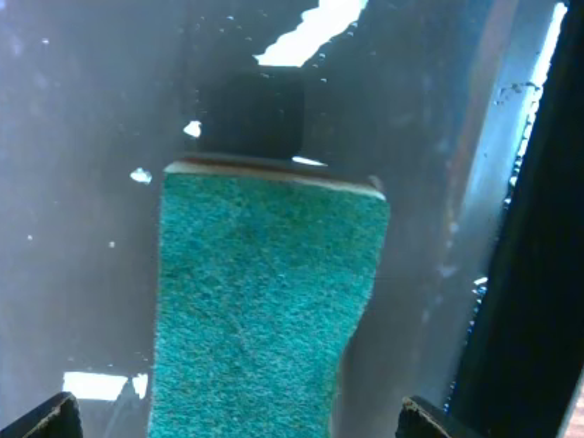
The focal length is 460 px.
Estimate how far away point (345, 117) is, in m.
0.130
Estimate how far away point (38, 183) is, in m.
0.137
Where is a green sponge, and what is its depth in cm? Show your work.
Position in the image: (273, 234)
Edge pixels: (157, 320), (346, 342)
Apparent size = √((346 − 157)² + (342 − 320)²) = 190 px
Physical size ≈ 4.9 cm
Depth = focal length × physical size / apparent size = 460 × 4.9 / 190 = 11.9 cm
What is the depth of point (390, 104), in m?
0.128
